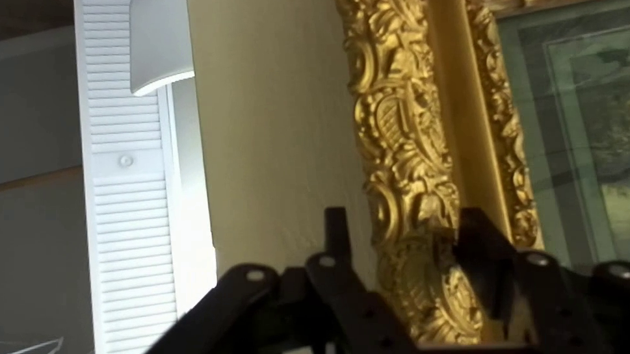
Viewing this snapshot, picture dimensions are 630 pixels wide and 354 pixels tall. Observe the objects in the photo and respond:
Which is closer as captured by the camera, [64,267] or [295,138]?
[295,138]

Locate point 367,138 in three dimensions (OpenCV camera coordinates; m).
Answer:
(0.018, -0.013, 0.167)

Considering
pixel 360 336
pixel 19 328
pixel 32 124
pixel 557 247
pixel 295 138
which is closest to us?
pixel 360 336

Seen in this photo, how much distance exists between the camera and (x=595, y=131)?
0.201 meters

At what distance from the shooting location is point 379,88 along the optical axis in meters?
0.169

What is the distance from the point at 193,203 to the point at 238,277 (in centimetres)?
158.5

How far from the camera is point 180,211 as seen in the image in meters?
1.633

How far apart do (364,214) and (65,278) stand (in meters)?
1.969

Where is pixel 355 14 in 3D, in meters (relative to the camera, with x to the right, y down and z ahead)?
(0.015, -0.060, 0.175)

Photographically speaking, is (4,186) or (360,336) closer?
(360,336)

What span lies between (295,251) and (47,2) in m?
2.256

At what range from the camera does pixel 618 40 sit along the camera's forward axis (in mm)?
203

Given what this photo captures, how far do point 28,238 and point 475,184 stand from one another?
2.123 m

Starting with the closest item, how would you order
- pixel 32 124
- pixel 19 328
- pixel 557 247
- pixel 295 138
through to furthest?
pixel 557 247, pixel 295 138, pixel 19 328, pixel 32 124

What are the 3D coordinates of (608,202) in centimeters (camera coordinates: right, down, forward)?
(12.2, 1.1, 19.7)

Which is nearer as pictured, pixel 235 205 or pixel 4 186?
pixel 235 205

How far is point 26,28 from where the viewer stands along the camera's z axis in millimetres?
2158

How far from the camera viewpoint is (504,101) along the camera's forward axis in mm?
195

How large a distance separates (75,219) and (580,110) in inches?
80.52

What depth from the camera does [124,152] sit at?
1.661 meters

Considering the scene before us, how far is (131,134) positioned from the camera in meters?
1.682

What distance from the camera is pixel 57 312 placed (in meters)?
1.843

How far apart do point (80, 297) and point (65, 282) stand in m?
0.087
